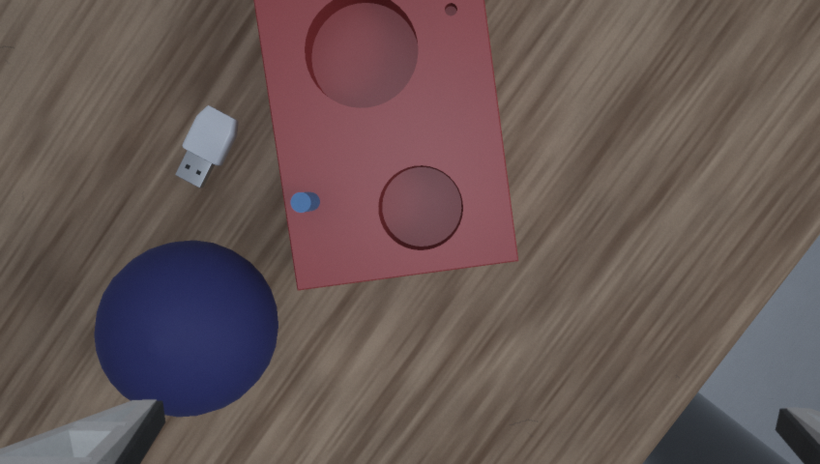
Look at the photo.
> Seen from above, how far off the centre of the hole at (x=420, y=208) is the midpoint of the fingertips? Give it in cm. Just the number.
3.6
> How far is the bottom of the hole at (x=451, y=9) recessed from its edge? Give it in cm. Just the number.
0.4
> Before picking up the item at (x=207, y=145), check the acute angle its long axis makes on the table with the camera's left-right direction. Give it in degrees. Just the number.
62
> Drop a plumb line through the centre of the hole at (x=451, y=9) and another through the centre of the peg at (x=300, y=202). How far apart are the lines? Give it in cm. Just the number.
8.2
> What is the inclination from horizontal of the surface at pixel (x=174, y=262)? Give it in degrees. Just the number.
55
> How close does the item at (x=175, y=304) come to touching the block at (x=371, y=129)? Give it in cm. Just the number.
1.5
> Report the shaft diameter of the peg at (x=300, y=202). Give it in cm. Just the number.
0.7
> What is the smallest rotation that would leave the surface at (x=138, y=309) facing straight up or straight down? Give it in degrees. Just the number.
23
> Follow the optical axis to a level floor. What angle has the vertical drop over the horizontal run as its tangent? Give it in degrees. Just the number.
86
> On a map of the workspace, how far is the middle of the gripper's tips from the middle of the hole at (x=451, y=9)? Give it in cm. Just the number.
10.2
